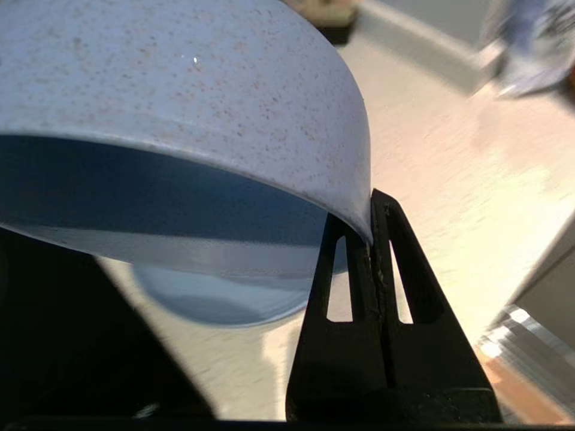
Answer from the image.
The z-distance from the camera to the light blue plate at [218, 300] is 30 cm.
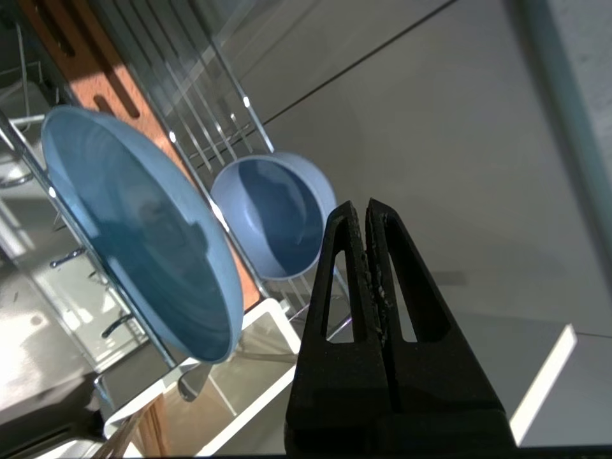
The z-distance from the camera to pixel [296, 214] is 38 cm.
